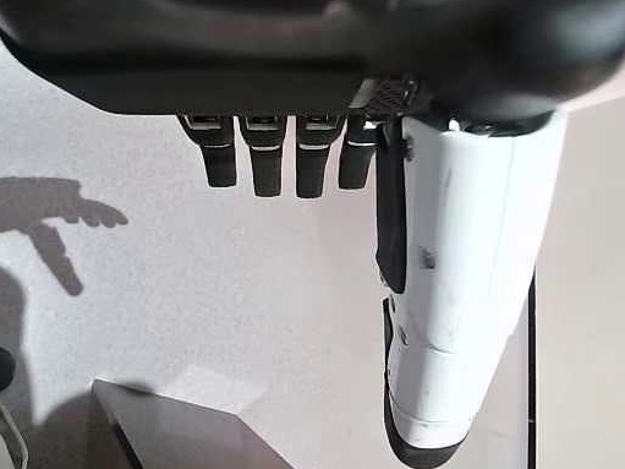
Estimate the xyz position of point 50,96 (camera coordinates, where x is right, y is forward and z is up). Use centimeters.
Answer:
(-38.2, 56.2, 20.2)

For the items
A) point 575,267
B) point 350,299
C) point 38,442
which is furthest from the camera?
point 575,267

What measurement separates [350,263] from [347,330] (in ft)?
0.519

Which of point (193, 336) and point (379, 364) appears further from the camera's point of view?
point (379, 364)

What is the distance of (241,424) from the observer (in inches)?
27.00

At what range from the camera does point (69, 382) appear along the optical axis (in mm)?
551

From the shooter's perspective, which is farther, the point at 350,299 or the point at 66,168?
the point at 350,299

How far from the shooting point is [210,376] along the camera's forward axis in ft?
2.310

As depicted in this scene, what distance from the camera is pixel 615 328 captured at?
1.452 metres

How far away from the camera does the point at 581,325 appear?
1554mm

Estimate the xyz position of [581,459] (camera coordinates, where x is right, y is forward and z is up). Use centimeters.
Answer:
(90.8, 142.2, -76.0)

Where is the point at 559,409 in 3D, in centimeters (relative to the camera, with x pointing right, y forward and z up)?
(89.7, 152.3, -63.5)

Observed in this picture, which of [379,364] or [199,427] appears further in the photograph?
[379,364]

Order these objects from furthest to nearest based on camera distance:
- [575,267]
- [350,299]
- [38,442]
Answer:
[575,267] → [350,299] → [38,442]

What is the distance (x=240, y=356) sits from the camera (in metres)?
0.753

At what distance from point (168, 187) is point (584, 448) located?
1.603 m

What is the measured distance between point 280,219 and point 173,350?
34.0 centimetres

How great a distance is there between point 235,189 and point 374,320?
506 mm

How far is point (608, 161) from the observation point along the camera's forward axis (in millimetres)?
1715

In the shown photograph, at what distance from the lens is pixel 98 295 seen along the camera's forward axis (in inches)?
22.97

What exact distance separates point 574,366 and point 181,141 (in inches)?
62.51

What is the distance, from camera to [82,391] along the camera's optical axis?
1.842 ft

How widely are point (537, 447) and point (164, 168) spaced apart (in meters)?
1.648
